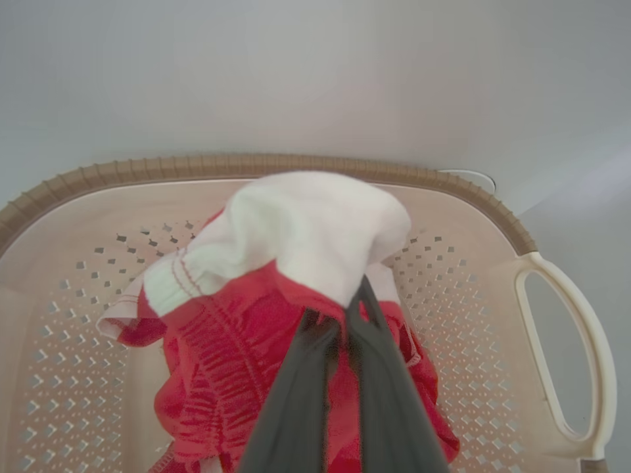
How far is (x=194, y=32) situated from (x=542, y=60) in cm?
17.0

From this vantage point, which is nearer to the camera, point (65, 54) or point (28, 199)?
point (65, 54)

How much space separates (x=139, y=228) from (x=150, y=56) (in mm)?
131

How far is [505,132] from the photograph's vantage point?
0.21 metres

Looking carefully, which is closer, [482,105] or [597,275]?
[482,105]

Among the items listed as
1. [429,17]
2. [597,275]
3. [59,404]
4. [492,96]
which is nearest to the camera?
[429,17]

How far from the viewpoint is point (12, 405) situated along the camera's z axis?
20.0cm

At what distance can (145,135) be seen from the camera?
184 mm

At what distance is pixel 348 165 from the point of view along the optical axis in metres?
0.23

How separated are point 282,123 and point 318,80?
3.5 cm

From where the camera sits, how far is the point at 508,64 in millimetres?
157

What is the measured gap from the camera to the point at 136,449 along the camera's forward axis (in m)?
0.27

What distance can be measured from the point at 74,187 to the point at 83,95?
8.3 cm

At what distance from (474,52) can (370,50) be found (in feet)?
0.17

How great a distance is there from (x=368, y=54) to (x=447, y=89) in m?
0.05

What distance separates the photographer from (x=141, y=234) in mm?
248

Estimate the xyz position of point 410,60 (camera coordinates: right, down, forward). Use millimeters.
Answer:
(46, -84, 152)

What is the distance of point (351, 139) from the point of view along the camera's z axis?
202mm

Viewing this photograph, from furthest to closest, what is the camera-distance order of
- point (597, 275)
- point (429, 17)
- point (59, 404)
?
point (597, 275)
point (59, 404)
point (429, 17)

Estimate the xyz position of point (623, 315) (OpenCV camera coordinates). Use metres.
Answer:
(0.463, 0.118, 0.422)

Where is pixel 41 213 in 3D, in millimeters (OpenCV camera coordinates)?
(-170, -14, 210)

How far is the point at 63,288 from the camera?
0.24 m
